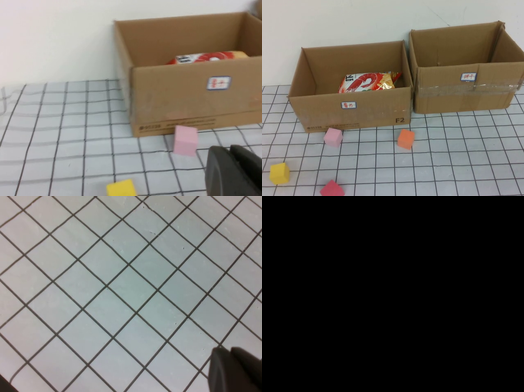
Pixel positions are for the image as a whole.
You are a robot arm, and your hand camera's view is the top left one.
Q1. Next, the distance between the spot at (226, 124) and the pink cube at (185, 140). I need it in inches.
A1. Around 5 in.

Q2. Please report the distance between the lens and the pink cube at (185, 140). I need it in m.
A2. Around 0.41 m.

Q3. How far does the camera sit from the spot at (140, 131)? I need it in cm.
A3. Around 44 cm.

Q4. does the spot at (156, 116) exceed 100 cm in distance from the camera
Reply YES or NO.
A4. NO.

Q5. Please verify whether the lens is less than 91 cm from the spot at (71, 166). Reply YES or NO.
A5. YES.

